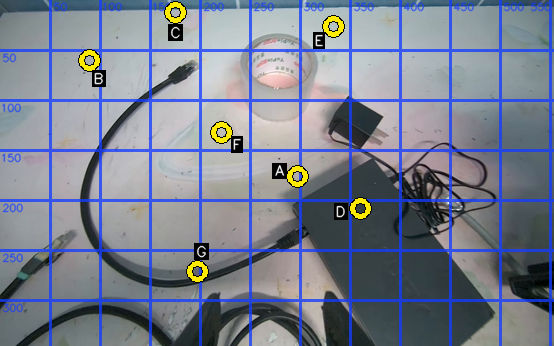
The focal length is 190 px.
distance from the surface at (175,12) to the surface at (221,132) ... 25.2 cm.
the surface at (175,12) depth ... 33.4 cm.
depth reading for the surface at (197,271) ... 19.4 cm.
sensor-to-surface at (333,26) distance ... 32.9 cm.
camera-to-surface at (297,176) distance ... 23.0 cm.
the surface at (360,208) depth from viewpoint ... 19.4 cm.
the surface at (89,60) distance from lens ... 28.9 cm.
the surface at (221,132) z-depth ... 24.9 cm.
